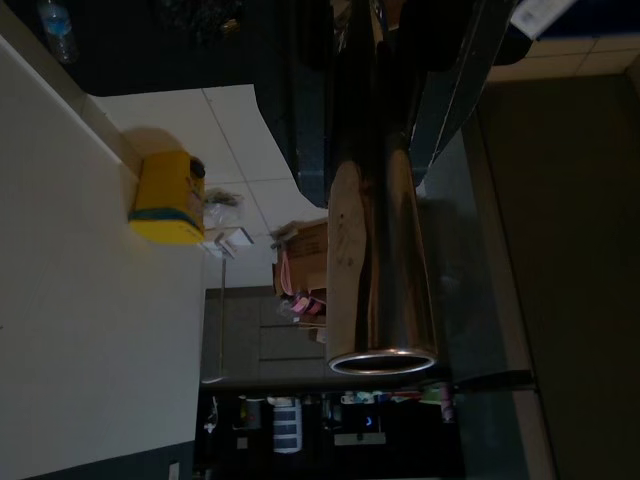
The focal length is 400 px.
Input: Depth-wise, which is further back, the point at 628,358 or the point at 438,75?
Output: The point at 628,358.
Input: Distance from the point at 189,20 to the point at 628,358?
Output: Around 122.1 centimetres.
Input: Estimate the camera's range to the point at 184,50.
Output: Around 95.9 centimetres.
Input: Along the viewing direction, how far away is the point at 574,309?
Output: Around 88.5 centimetres.
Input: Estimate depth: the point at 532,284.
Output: Around 91.3 centimetres.
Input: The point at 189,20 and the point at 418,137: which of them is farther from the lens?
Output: The point at 189,20.
